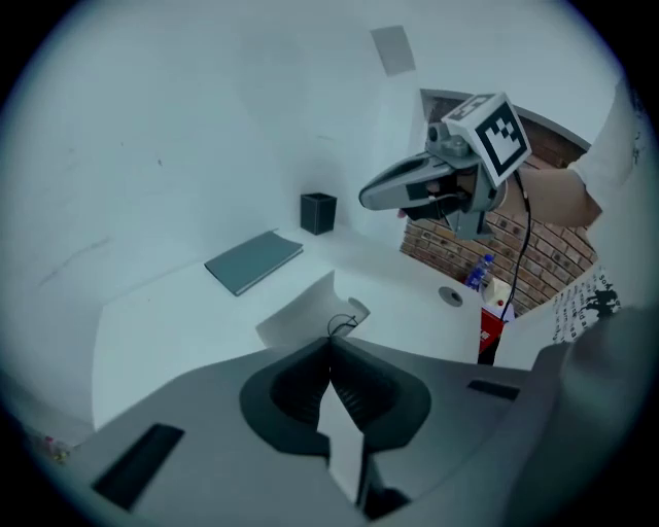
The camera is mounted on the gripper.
Measured in 3D, the distance from the case @ (304, 312) to the surface at (209, 329) is 173 mm.
Measured in 3D, the distance from the surface at (289, 151) to the surface at (418, 339) is 583 mm.
Measured in 3D, the distance from the surface at (369, 141) to the surface at (388, 196) is 713 mm.
Measured in 3D, the distance from the surface at (297, 294) to the surface at (460, 306) is 404 mm.
